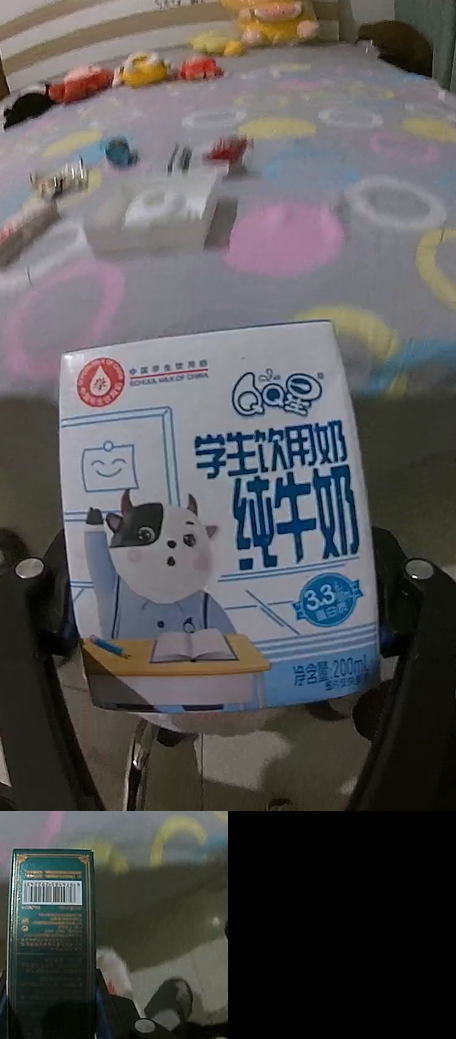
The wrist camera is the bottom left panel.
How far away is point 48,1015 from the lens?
0.306 feet

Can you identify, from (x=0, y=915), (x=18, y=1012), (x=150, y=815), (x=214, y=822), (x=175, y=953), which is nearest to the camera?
(x=18, y=1012)

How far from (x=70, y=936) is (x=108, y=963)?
0.357 m

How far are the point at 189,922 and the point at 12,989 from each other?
0.813m

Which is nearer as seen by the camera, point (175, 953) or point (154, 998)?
point (154, 998)

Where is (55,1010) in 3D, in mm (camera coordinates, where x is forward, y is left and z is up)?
(94, 21, -32)

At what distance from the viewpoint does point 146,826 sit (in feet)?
0.882

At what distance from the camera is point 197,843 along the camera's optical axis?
1.013 ft

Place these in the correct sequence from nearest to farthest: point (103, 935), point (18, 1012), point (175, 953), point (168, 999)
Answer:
point (18, 1012) < point (168, 999) < point (103, 935) < point (175, 953)

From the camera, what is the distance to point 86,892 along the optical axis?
10.5cm

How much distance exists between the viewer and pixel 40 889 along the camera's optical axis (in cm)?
10.0

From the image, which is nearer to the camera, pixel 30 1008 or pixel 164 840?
pixel 30 1008

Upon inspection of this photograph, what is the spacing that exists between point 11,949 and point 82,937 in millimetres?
28

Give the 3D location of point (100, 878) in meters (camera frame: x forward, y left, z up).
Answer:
(0.265, 0.013, 0.047)

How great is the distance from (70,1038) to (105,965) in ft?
1.185

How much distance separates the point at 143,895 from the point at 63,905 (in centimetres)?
25.9

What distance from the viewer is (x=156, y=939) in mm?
769

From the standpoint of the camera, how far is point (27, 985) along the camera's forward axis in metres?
0.093

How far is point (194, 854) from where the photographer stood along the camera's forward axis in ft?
1.026

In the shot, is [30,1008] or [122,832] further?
[122,832]

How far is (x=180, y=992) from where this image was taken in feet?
2.186

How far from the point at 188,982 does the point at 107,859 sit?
2.013ft

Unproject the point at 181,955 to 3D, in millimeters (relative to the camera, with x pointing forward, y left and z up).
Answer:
(789, -210, -94)
